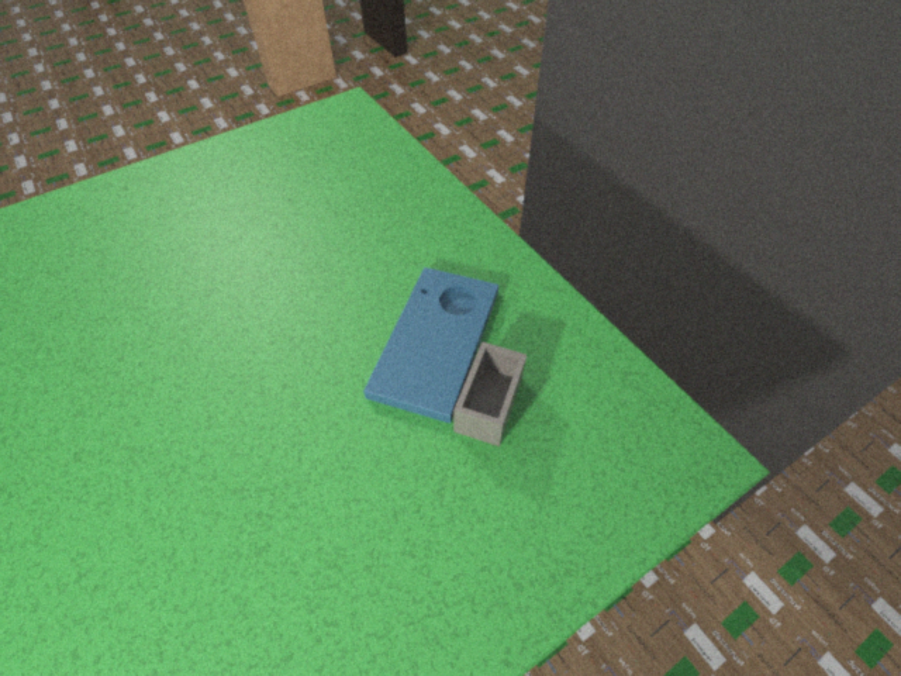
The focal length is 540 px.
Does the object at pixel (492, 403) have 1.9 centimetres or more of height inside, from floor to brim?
Yes.

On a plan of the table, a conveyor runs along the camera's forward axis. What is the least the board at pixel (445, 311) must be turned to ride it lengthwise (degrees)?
19

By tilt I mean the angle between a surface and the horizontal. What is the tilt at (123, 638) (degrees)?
0

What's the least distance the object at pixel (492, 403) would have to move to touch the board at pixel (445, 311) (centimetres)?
0.6

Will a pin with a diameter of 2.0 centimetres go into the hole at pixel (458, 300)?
Yes.

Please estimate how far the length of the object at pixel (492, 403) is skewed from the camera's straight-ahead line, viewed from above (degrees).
21

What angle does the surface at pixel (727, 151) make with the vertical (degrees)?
0

